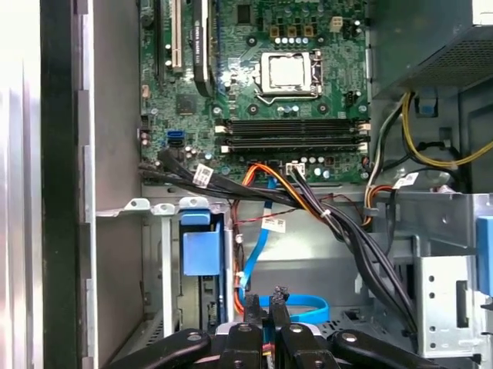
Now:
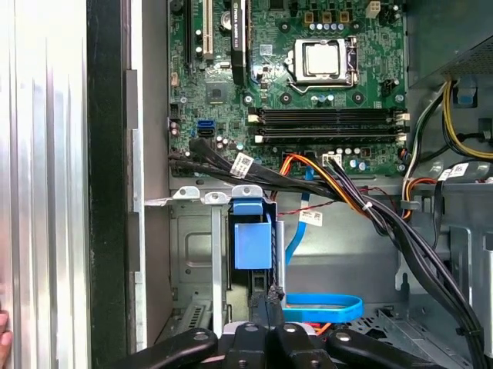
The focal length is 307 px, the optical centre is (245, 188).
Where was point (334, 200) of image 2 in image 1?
[295, 207]
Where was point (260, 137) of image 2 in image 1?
[226, 148]
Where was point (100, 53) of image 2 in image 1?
[52, 75]
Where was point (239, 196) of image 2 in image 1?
[187, 207]
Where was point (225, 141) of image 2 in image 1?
[193, 150]
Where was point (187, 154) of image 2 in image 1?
[157, 163]
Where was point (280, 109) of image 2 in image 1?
[248, 120]
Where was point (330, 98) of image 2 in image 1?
[295, 108]
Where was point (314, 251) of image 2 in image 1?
[282, 256]
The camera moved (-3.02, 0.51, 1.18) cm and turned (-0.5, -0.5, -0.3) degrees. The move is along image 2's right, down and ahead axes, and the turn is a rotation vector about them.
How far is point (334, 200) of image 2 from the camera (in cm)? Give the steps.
Match in image 1: (295, 207)
Lens distortion: small
Corrected for the turn = (295, 207) rotated by (0.5, 0.5, 0.3) degrees = (298, 205)
Parallax in x = 298 - 334 = -36 px
Pixels from centre = 298 - 245 = 53 px
Depth = (focal length * move right - pixels from centre * move ahead) / parallax = (307 * (-3.02) - 53 * 1.18) / (-36) = (-927.14 - 62.54) / (-36) = -989.68 / (-36) = 27.5 cm
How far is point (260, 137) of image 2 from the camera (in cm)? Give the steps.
Match in image 1: (226, 148)
Lens distortion: small
Corrected for the turn = (226, 148) rotated by (0.5, 0.5, 0.3) degrees = (229, 145)
Parallax in x = 229 - 260 = -31 px
Pixels from centre = 229 - 245 = -16 px
Depth = (focal length * move right - pixels from centre * move ahead) / parallax = (307 * (-3.02) - (-16) * 1.18) / (-31) = (-927.14 - (-18.88)) / (-31) = -908.26 / (-31) = 29.3 cm
